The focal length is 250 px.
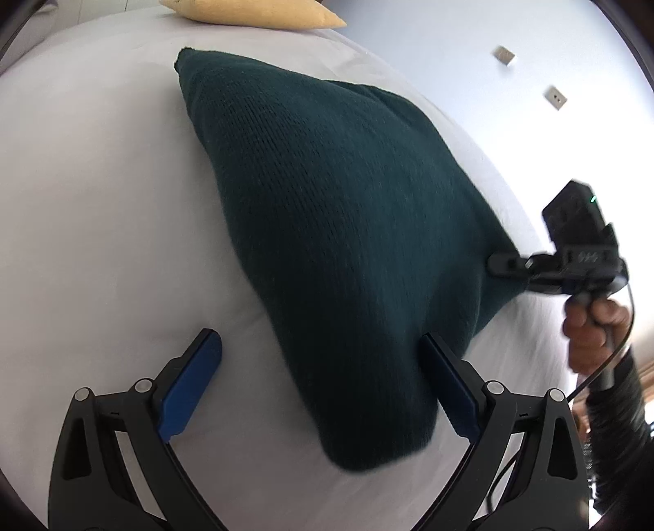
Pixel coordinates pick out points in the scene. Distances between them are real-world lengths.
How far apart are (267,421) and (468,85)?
64.61 inches

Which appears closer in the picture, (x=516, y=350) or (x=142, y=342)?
(x=142, y=342)

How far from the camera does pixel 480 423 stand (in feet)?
0.17

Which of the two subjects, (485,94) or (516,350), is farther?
(485,94)

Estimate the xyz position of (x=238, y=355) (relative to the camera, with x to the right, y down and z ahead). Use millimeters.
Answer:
(-41, 47, 116)

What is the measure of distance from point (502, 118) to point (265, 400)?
5.017ft

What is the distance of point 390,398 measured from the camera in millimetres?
86

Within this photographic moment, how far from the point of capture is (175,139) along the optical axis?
166mm

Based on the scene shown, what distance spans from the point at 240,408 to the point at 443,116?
62.0cm

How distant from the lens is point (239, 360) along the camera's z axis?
11.5 cm

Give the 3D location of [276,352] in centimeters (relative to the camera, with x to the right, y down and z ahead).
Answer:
(-2.2, 4.8, 12.5)

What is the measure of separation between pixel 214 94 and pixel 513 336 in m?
0.37

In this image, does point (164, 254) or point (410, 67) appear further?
point (410, 67)

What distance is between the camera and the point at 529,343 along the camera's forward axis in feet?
0.81

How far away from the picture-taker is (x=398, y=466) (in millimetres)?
115

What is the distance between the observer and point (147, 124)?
0.16 metres

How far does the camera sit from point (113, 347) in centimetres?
9.1
